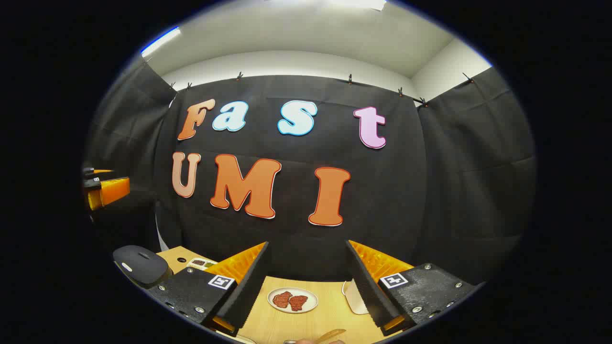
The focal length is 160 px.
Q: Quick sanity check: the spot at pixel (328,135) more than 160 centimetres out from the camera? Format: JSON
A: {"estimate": false}
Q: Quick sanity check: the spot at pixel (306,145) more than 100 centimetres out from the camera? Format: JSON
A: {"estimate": false}
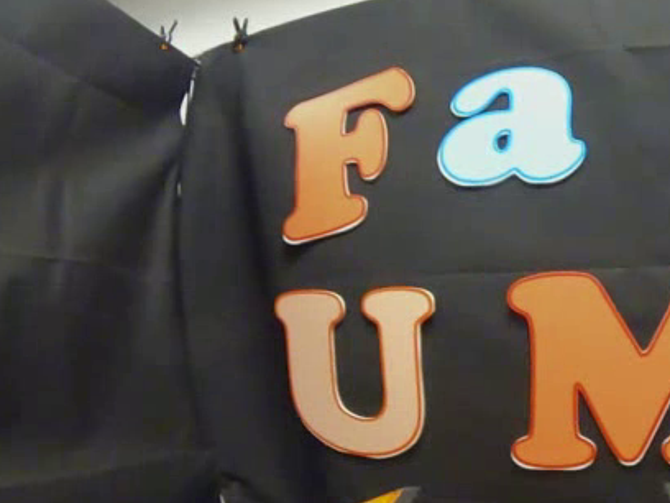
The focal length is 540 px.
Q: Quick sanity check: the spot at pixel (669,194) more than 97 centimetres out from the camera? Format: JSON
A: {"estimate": false}
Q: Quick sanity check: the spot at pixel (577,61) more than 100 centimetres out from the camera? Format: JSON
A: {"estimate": false}
